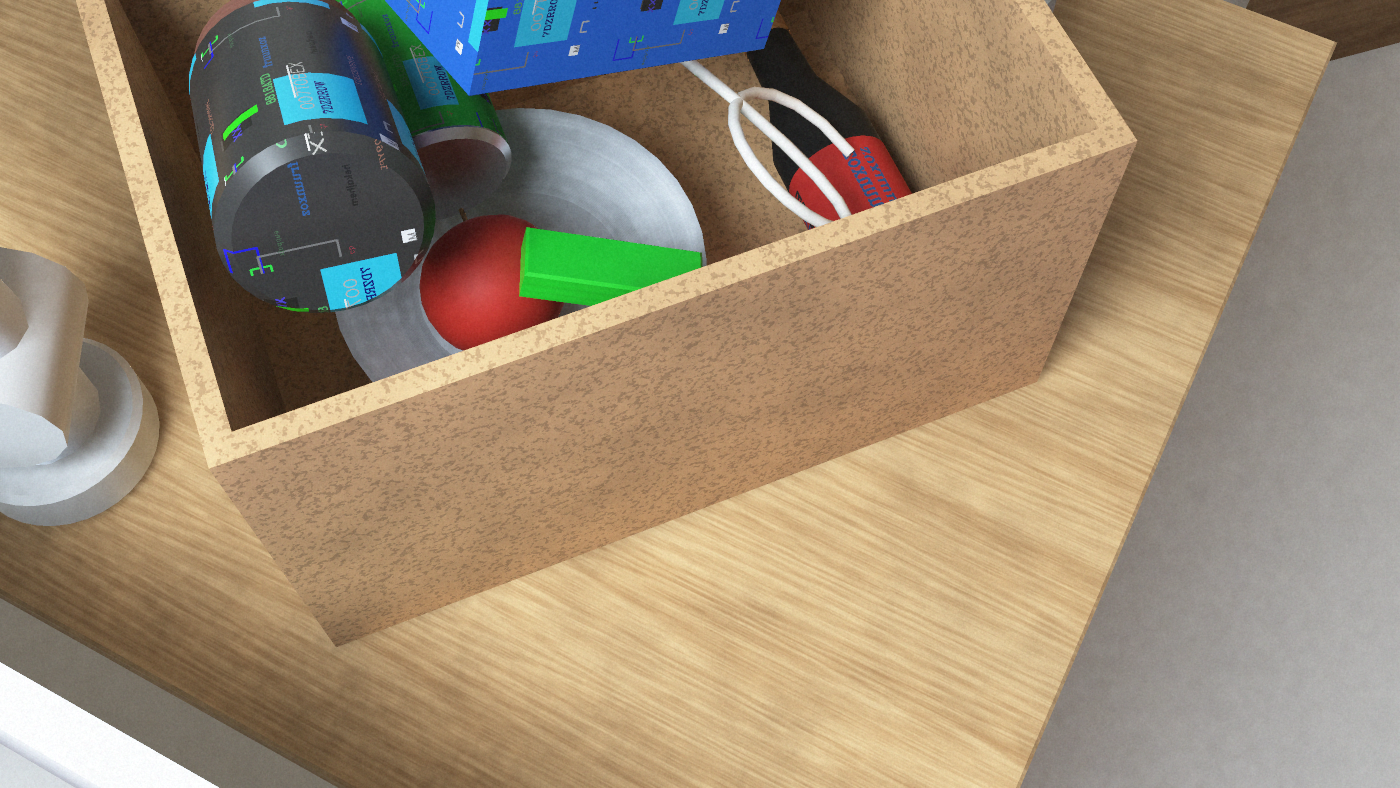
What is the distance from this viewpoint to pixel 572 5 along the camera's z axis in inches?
25.40

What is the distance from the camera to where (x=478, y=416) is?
62.0cm

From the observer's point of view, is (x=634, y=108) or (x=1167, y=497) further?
(x=1167, y=497)

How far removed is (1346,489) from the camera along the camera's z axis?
64.54 inches

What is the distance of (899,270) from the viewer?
0.656 m

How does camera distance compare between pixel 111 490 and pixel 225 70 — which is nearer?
pixel 225 70

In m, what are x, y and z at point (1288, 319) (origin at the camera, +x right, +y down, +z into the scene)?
(0.674, -0.085, 1.736)

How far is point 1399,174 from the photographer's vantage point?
71.93 inches

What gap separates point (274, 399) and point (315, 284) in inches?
7.15

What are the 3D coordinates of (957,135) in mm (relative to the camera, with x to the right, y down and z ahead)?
(134, -135, 791)

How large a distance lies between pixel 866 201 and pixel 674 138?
149mm

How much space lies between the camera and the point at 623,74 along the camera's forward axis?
3.053ft

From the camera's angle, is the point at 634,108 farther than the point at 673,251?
Yes

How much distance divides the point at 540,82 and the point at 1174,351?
397 mm

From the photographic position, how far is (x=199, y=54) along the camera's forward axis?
0.663 meters

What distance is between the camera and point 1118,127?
643mm

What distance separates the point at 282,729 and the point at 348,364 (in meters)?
0.203
